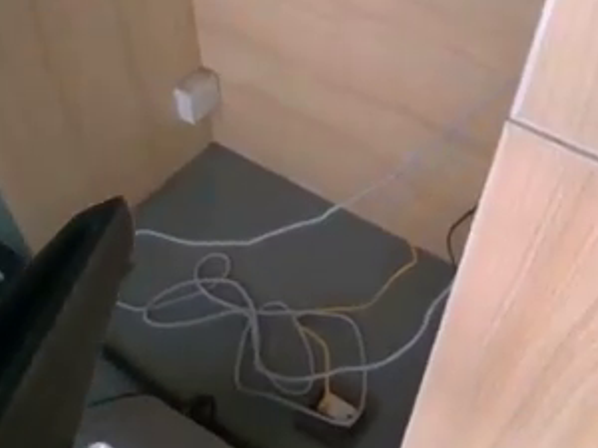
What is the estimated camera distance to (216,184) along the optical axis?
4.891ft

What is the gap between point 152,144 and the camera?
1397mm

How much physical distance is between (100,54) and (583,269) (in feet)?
3.252

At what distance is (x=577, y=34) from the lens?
0.950 ft

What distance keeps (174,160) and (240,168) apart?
0.483ft

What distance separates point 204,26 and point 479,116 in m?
0.589

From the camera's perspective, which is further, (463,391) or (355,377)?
(355,377)

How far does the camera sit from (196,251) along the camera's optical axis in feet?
4.562

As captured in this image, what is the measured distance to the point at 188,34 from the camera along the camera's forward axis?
1.326 metres

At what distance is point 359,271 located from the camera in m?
1.336

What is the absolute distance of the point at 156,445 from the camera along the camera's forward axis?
42.88 inches

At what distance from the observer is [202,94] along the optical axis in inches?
54.71

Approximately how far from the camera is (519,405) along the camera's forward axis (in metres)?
0.546

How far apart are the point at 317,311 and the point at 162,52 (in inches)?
23.09

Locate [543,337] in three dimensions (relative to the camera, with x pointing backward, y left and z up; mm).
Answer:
(-458, -176, -82)

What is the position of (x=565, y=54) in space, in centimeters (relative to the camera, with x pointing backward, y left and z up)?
(-29.9, -12.4, 7.9)

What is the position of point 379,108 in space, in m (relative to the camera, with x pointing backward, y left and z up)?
(-1.172, -0.146, 0.206)

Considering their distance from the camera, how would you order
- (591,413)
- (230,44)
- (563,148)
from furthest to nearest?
(230,44), (591,413), (563,148)

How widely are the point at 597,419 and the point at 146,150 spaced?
3.606 ft

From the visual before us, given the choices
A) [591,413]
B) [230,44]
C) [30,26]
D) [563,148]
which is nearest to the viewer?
[563,148]

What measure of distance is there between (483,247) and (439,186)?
0.792m

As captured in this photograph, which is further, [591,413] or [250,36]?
[250,36]

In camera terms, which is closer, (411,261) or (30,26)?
(30,26)
